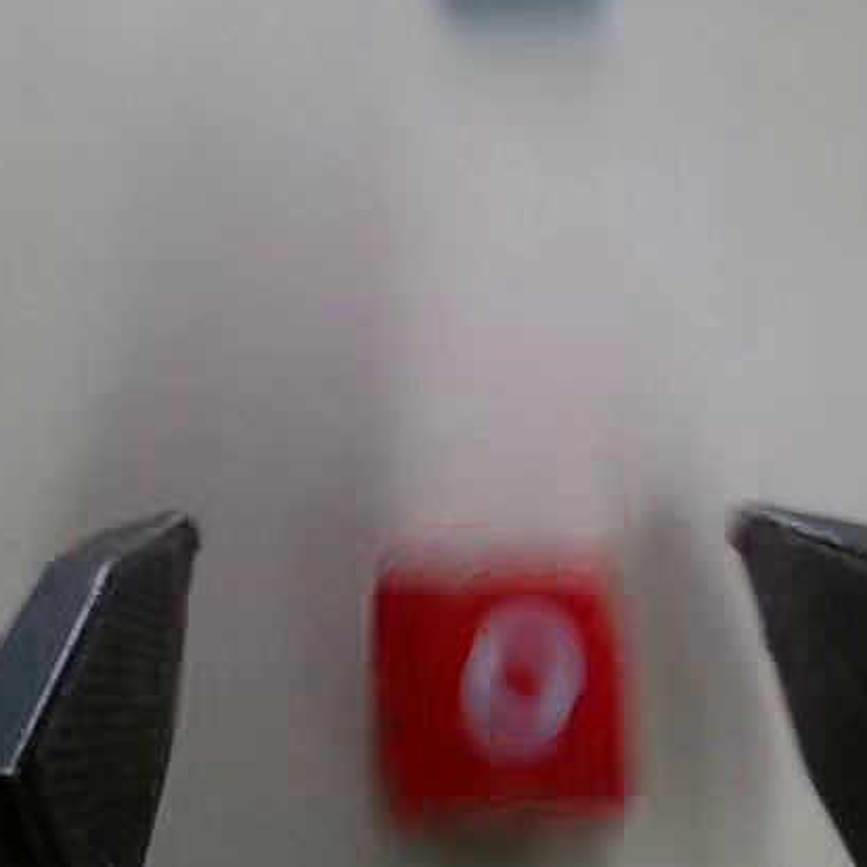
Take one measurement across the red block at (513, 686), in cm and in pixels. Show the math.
Actual size ≈ 2.8 cm
Edge pixels: (376, 694), (621, 681)
Apparent size = √((621 − 376)² + (694 − 681)²) = 245 px
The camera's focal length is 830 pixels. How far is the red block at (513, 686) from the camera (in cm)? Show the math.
Depth = focal length × actual size / apparent size = 830 × 2.8 / 245 = 9.5 cm
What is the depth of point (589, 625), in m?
0.096
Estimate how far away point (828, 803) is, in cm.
7.8
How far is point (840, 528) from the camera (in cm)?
8.1
